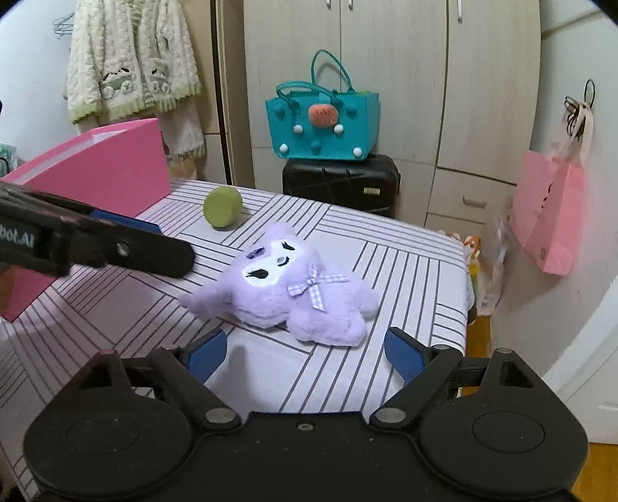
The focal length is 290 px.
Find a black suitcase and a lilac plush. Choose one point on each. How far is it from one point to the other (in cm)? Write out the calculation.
Black suitcase: at (367, 185), depth ≈ 80.7 cm
Lilac plush: at (265, 288), depth ≈ 17.2 cm
Gap in the image plane ≈ 32.9 cm
Depth gap = 80.7 - 17.2 = 63.5 cm
Distance = √(gap in the image plane² + depth gap²) = √(32.9² + 63.5²) = 71.5 cm
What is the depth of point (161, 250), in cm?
12.1
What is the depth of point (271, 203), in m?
0.333
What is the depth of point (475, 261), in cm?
95.4
